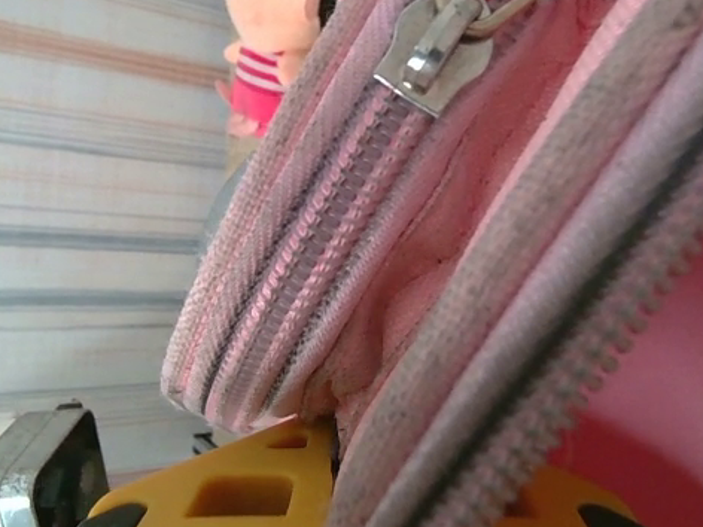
The actual distance between the point at (250, 285) and the point at (702, 514) is close to 14.4 centimeters.
The estimated distance from the point at (194, 23) to the point at (166, 417) is 51.4 centimeters.
The camera depth at the point at (669, 383) is 16.2 centimeters.
